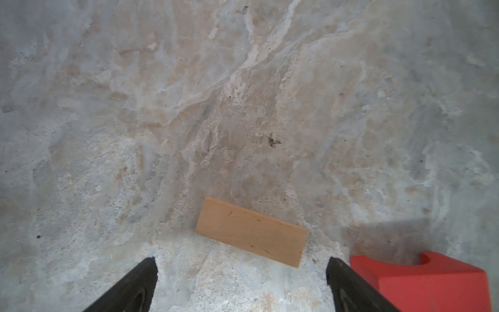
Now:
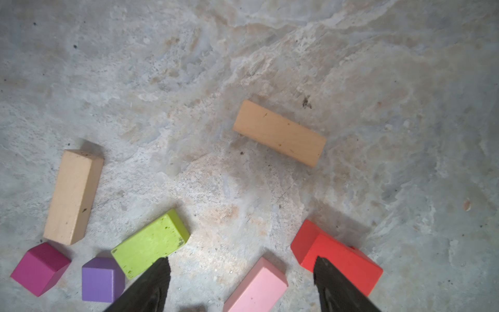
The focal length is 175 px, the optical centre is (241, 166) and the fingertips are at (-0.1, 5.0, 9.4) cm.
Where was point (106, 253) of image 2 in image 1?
out of view
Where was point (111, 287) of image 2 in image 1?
out of view
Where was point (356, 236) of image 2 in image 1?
[418, 237]
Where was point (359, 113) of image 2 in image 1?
[329, 115]
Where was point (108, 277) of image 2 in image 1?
out of view
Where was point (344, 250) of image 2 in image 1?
[421, 278]
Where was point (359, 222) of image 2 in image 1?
[409, 220]
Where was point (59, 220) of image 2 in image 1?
out of view
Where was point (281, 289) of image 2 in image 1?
out of view
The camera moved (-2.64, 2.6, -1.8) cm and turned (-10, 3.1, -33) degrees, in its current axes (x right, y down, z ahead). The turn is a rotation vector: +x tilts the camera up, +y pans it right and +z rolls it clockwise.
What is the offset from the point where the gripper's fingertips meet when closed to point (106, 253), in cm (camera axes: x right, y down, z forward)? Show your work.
Match in image 1: out of view, so can't triangulate
Depth by eye ≈ 16.8 cm
Right of the camera ≈ -12.9 cm
Down from the camera ≈ 7.8 cm
From the fingertips = (right, down, depth) - fingertips = (-12.9, 7.8, 16.8) - (-0.1, 5.0, 9.4) = (-12.8, 2.8, 7.4) cm
Between the fingers? no
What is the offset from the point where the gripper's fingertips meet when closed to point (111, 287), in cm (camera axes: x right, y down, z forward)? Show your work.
Match in image 1: out of view, so can't triangulate
Depth by eye ≈ 15.6 cm
Right of the camera ≈ -11.6 cm
Down from the camera ≈ 10.1 cm
From the fingertips = (right, down, depth) - fingertips = (-11.6, 10.1, 15.6) - (-0.1, 5.0, 9.4) = (-11.5, 5.1, 6.2) cm
Between the fingers? no
